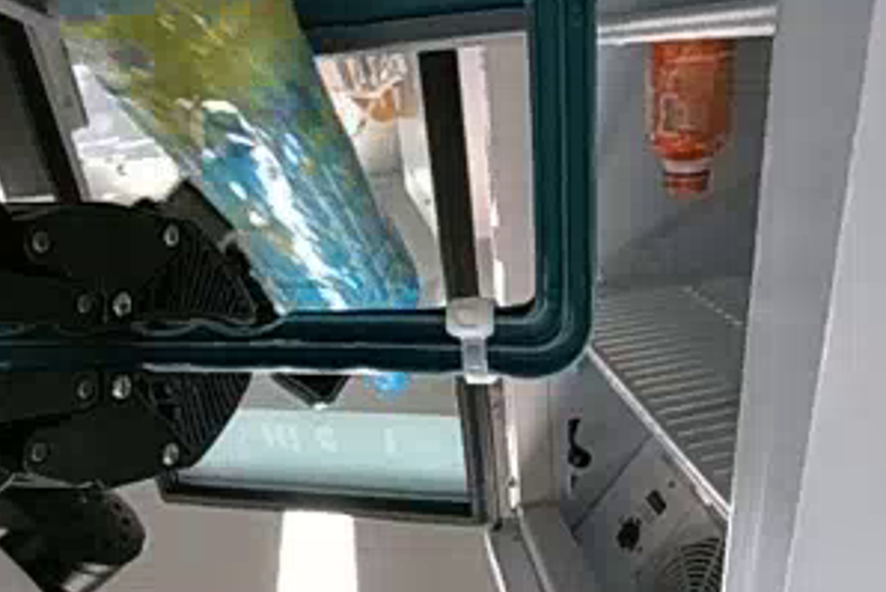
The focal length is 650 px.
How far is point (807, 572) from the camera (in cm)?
25.3
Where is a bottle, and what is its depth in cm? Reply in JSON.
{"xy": [691, 63], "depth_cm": 48.8}
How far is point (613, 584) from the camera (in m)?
0.790
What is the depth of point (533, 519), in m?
0.859
